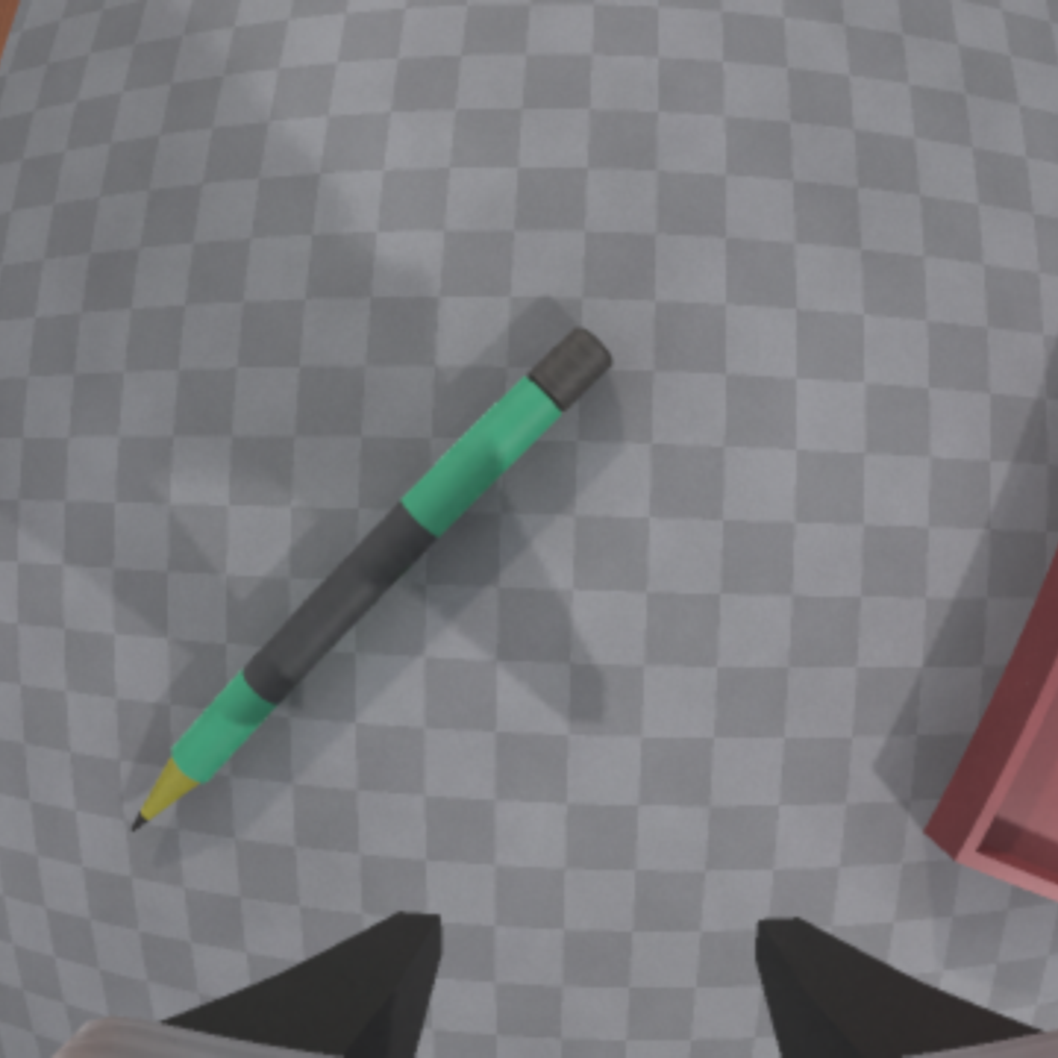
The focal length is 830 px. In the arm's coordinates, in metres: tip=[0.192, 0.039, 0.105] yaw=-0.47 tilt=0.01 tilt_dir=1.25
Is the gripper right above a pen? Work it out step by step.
Pen: pixel (380, 562)
Spot straight below the gripper: (598, 857)
Gap right in the picture ≈ -0.042 m
Gap up in the picture ≈ 0.060 m
Picture right, in the arm's axes = (cos(yaw), sin(yaw)) = (cos(-0.47), sin(-0.47)) = (0.892, -0.453)
Picture up, in the arm's axes = (-sin(yaw), cos(yaw)) = (0.453, 0.892)
Move = gap right × picture right + gap up × picture up = -0.042 × (0.892, -0.453) + 0.060 × (0.453, 0.892) = (-0.010, 0.073) m
New position = tip + move = (0.192, 0.039) + (-0.010, 0.073) = (0.182, 0.112) m
Length of the move = √((-0.010)² + 0.073²) = 0.074 m
Lined up (within 0.02 m)? 0.074 ≥ 0.02, so no
